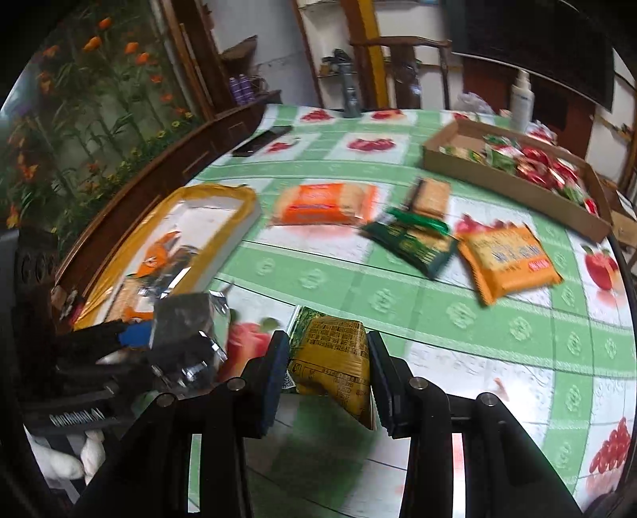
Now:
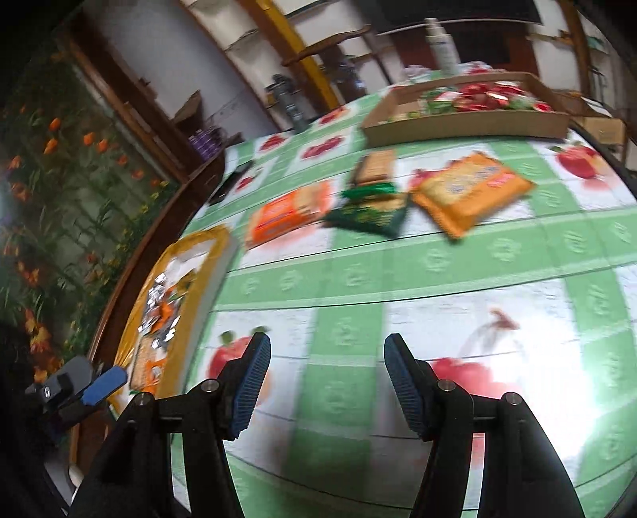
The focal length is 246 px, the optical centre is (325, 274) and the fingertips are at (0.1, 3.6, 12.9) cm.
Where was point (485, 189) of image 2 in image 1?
[524, 267]
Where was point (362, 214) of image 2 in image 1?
[406, 241]
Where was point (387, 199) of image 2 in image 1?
[435, 236]
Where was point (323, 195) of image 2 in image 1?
[368, 201]
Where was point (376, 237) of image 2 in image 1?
[412, 269]
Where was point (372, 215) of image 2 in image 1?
[416, 247]
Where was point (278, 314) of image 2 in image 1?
[293, 311]
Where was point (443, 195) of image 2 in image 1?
[487, 257]
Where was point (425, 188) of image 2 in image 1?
[473, 242]
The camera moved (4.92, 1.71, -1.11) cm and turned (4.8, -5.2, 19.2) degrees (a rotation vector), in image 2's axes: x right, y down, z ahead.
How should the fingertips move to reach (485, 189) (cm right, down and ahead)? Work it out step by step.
In image 1: (524, 267)
Lens distortion: too large to triangulate
Depth by eye ≈ 16.1 cm
Right of the camera ≈ 13.2 cm
Down from the camera ≈ -7.0 cm
From the fingertips = (right, down, depth) - fingertips = (13.2, -7.0, 16.1) - (0.1, 3.6, 12.9) = (13.1, -10.6, 3.2) cm
If I closed now, would that point be between the fingertips? no
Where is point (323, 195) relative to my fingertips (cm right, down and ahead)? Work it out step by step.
In image 1: (368, 201)
Lens distortion: small
With the camera's turn undone = (368, 201) rotated by (-4.8, 5.2, -19.2) degrees = (367, 208)
Disparity in x = 367 - 323 = 44 px
Pixels from centre = 367 - 325 = 42 px
Depth = (focal length × move right - pixels from centre × move ahead) / disparity = (246 × 4.92 - 42 × (-1.11)) / 44 = (1210.32 - (-46.62)) / 44 = 1256.94 / 44 = 28.6 cm
Right of the camera ≈ -0.2 cm
Down from the camera ≈ -9.6 cm
From the fingertips = (right, down, depth) - fingertips = (-0.2, -9.6, 28.6) - (0.1, 3.6, 12.9) = (-0.3, -13.2, 15.7) cm
If I closed now, would that point be between the fingertips? no
